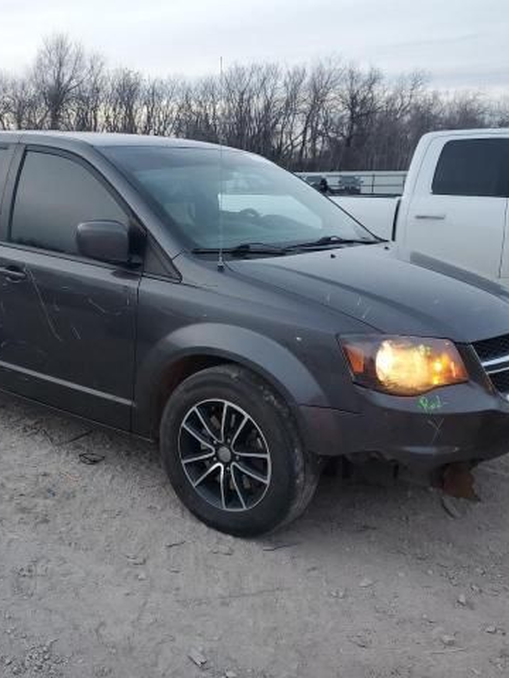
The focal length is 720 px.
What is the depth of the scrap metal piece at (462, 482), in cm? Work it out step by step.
Endpoints: (464, 462), (464, 499)
Physical span ≈ 15.7 cm
Span in the image = 499 − 462 = 37 px
Distance = focal length × physical span / span in the image = 720 × 15.7 / 37 = 305.5 cm
